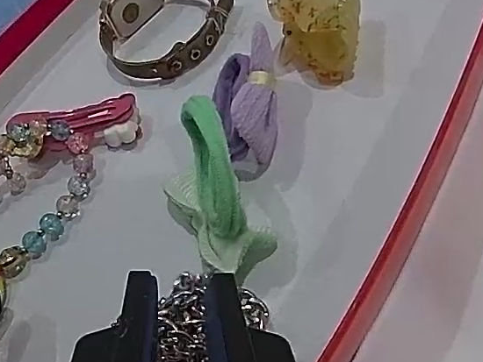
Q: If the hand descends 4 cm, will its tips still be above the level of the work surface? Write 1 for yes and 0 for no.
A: 0
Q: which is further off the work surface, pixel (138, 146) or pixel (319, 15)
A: pixel (319, 15)
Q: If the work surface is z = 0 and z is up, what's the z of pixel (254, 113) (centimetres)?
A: 1.7
